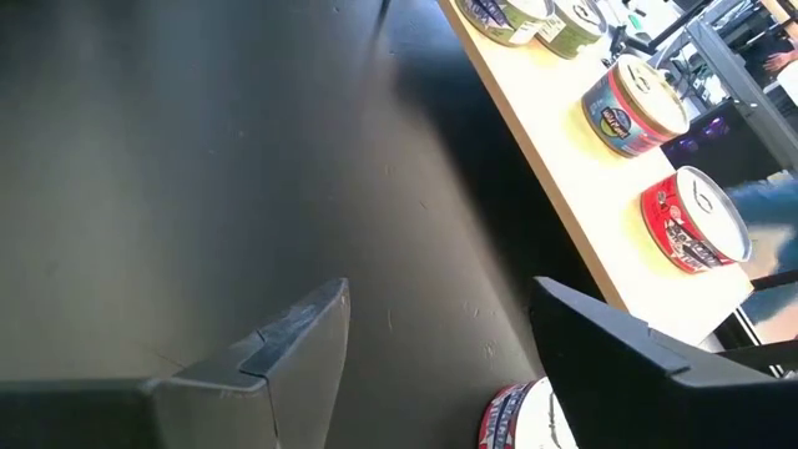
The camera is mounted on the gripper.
(1) To get the green-labelled tin seen at column 575, row 29 centred in the shot as soon as possible, should the camera turn right or left?
Solution: Right
(2) Which side of centre would the gold-lidded tin seen at column 632, row 106 appear on in a copy of this photo wrongly mirrored left-to-right once, left or right?
Solution: Left
